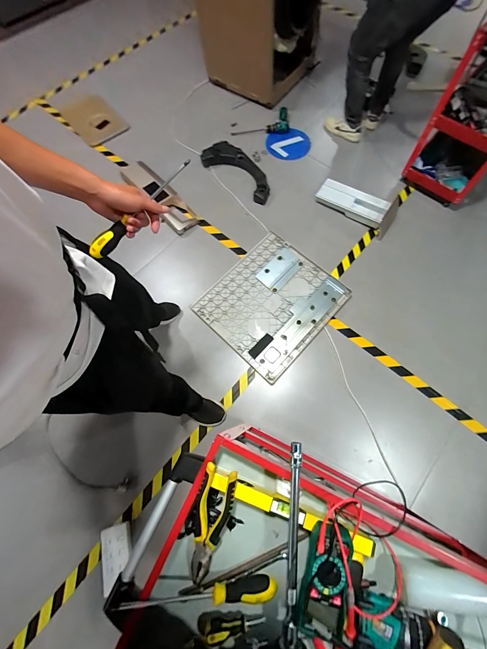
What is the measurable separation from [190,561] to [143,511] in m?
0.740

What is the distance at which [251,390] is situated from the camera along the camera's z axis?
48.66 inches

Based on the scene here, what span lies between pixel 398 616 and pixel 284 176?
5.640 feet

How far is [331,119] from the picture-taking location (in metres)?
1.625

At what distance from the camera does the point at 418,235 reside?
1320 millimetres

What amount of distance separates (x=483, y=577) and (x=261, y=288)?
1.134 meters

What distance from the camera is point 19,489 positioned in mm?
1183

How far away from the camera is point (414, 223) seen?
4.644 ft

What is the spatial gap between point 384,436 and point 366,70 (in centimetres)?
167.4

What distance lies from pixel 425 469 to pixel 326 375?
494 mm

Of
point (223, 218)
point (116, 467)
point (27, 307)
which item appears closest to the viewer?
point (27, 307)

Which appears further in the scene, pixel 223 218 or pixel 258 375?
pixel 223 218

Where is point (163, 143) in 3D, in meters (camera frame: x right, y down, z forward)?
(-0.476, -1.132, 1.709)

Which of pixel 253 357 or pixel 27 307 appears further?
pixel 253 357

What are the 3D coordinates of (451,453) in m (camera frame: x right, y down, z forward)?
(0.817, 0.494, 1.035)

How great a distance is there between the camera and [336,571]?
0.425m

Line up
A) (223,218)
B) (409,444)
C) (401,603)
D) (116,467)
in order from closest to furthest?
(401,603)
(409,444)
(116,467)
(223,218)

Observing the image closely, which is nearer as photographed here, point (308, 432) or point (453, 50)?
point (308, 432)

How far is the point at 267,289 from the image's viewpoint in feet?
4.452

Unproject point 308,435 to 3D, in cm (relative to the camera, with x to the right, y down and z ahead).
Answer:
(28.5, 45.2, 116.5)

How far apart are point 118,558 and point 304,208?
5.687ft

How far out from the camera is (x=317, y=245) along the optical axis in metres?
1.533

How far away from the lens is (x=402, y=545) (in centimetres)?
49.4
